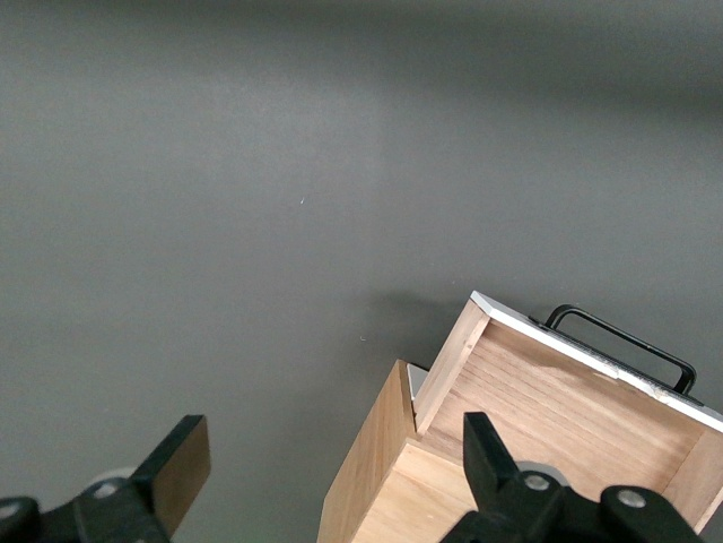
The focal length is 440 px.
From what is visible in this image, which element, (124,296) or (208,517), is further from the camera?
(208,517)

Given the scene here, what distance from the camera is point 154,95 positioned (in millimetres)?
552

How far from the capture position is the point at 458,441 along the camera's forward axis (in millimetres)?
496

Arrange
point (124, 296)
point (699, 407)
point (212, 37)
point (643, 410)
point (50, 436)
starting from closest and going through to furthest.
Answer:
point (699, 407) < point (643, 410) < point (212, 37) < point (124, 296) < point (50, 436)

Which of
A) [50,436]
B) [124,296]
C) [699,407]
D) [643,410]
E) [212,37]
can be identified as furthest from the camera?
[50,436]

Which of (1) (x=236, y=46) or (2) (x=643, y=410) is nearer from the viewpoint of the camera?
(2) (x=643, y=410)

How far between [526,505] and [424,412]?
366 millimetres

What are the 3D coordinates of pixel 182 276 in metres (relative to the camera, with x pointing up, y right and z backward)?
(0.000, -0.252, -0.602)

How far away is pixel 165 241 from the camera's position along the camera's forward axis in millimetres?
592

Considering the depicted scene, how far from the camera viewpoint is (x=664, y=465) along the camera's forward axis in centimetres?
50.4

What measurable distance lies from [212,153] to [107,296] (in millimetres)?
254

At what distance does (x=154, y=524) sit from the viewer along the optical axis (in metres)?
0.086

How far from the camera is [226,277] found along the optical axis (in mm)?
600

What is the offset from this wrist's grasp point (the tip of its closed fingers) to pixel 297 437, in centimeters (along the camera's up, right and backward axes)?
(-17.5, -8.9, -48.2)

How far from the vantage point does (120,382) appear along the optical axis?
0.638 m

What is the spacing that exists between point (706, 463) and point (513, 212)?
35.2 cm

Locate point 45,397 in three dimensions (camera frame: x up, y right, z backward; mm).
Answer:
(-181, -477, -648)

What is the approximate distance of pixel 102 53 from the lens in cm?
54.4

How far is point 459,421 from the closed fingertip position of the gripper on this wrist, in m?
0.365

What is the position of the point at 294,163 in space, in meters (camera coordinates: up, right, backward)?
(0.145, -0.091, -0.565)

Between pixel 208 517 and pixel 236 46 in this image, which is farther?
pixel 208 517

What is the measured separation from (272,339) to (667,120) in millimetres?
583

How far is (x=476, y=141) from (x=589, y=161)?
0.146 metres

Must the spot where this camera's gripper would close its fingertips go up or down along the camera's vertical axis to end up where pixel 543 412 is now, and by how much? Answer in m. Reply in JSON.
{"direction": "down", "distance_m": 0.091}

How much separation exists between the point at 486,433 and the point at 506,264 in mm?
481

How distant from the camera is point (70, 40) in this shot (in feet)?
1.777

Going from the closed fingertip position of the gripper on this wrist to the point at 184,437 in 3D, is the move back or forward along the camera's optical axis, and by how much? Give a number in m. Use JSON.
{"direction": "back", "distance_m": 0.032}
